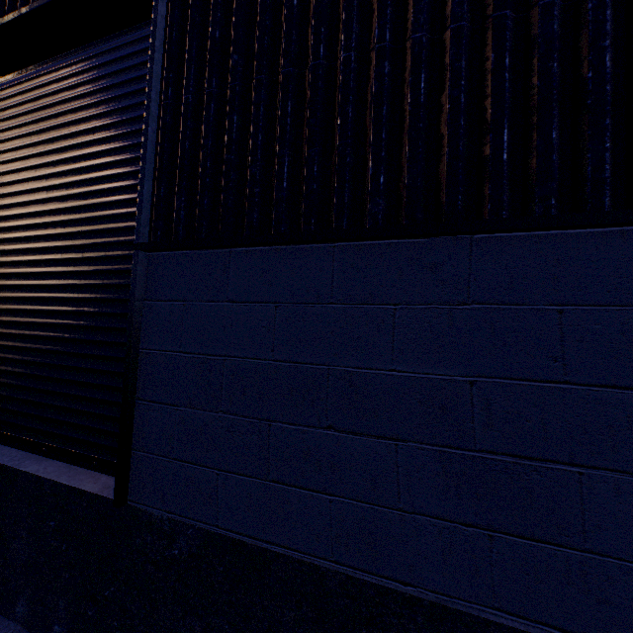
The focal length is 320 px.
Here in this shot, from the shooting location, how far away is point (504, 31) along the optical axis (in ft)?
4.36

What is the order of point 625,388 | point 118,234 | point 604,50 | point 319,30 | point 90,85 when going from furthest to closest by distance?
point 90,85, point 118,234, point 319,30, point 604,50, point 625,388

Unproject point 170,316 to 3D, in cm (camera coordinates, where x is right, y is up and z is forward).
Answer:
(-85, 0, 185)

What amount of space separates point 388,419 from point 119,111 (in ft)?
9.55

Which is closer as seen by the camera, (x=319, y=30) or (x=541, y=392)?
(x=541, y=392)

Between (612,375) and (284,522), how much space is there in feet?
4.91

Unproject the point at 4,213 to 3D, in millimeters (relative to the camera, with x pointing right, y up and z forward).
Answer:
(-2811, 931, 2852)

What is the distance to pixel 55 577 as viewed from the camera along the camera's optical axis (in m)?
2.03

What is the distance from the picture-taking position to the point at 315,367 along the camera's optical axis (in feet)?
4.99

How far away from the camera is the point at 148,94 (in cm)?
195

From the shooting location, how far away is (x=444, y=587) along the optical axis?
1272 mm

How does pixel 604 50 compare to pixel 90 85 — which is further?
pixel 90 85

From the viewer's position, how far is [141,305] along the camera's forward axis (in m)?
1.93

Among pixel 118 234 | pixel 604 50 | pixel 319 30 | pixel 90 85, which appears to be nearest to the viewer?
pixel 604 50

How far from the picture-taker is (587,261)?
3.87 ft

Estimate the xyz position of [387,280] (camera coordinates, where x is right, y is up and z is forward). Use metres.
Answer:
(0.32, 0.16, 1.43)

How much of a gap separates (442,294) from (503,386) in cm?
43

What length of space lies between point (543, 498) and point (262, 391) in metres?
1.24

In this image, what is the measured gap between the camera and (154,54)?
1.96 m

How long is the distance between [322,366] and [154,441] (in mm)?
1127

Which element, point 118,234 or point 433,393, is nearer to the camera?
point 433,393

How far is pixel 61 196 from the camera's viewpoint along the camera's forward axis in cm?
259

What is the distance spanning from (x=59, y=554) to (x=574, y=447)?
2.93m
